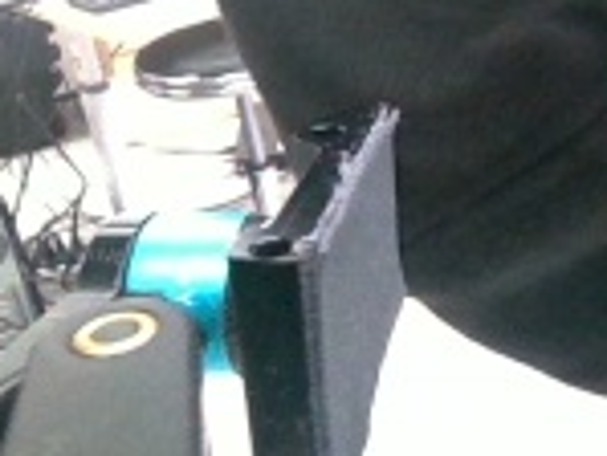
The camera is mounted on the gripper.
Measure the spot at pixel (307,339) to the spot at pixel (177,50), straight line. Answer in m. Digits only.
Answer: 1.50
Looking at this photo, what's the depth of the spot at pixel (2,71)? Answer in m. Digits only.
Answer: 2.70
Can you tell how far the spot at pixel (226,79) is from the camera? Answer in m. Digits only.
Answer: 1.41
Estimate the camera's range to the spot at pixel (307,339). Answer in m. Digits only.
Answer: 0.08
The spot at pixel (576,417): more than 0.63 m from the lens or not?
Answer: Nope
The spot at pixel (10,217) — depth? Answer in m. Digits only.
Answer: 1.73
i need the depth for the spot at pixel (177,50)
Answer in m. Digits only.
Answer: 1.53
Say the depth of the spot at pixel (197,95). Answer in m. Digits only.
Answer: 1.43
